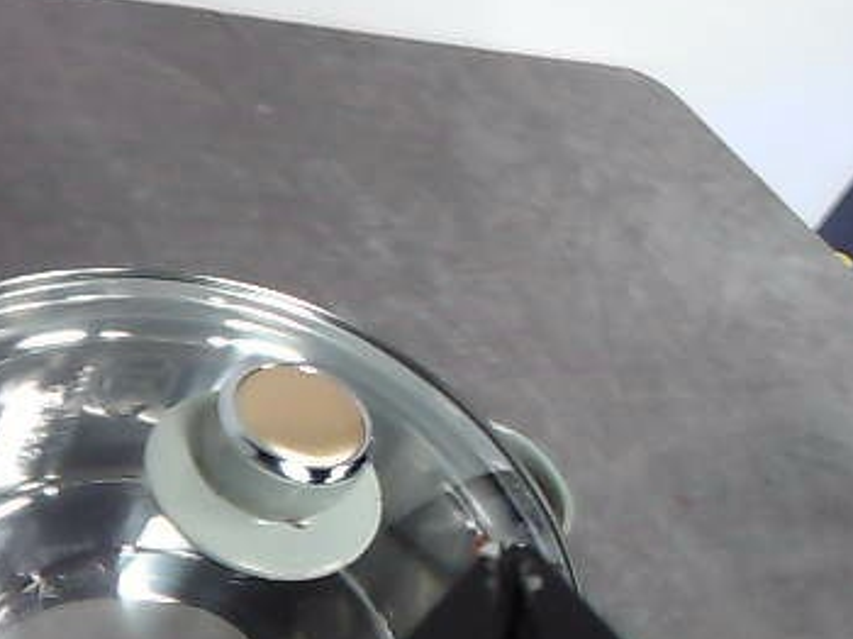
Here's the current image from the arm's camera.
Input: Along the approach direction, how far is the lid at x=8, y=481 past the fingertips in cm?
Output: 22.7 cm forward.
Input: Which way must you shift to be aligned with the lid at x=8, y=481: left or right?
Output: My answer: left.
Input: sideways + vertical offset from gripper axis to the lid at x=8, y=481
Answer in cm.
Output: It's 17.2 cm left and 10.1 cm down.
